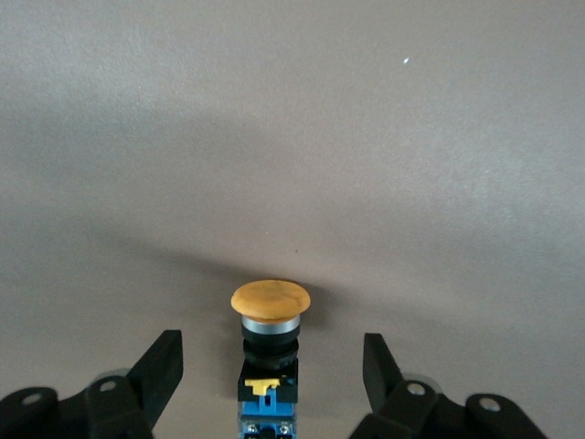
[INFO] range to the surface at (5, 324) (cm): 20.1
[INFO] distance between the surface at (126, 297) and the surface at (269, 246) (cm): 8.6
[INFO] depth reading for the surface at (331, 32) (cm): 16.8
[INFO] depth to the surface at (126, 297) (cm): 19.7
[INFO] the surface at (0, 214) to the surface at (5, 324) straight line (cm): 6.4
